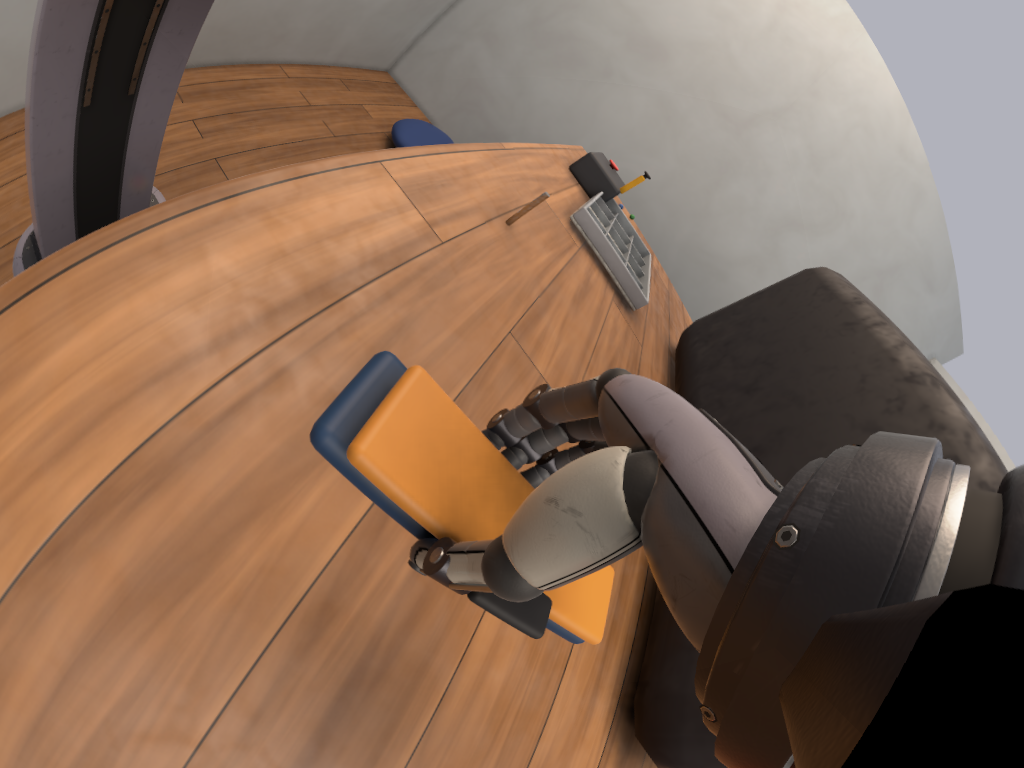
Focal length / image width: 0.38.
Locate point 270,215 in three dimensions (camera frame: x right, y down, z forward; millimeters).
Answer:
(-199, -139, 258)

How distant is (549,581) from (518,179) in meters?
0.738

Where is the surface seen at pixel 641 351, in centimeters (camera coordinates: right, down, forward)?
(28.5, -7.1, 82.5)

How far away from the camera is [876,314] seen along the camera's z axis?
50.8cm

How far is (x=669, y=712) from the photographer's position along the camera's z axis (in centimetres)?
28.8

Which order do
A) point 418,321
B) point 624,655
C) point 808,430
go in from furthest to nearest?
1. point 808,430
2. point 624,655
3. point 418,321

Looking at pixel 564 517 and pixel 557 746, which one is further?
pixel 557 746

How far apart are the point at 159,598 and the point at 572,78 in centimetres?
243.6

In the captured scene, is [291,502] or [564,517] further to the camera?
[291,502]

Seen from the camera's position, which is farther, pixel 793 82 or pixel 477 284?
pixel 793 82

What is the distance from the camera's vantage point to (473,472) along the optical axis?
0.133 metres

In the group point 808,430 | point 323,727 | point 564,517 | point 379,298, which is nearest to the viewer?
point 564,517

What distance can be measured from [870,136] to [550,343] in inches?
94.55

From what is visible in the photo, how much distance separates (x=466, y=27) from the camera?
5.382 feet

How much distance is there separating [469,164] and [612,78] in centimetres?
178.6

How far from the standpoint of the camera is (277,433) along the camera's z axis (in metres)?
0.217

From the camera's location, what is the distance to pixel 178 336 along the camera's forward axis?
180 mm

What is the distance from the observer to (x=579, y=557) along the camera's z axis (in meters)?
0.077

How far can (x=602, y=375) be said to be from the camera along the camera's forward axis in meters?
0.125

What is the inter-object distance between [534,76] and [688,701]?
99.65 inches

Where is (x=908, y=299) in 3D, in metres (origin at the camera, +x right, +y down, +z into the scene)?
(2.496, -0.532, 1.507)

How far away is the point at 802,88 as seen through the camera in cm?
122.4

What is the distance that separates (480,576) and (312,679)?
0.599 feet
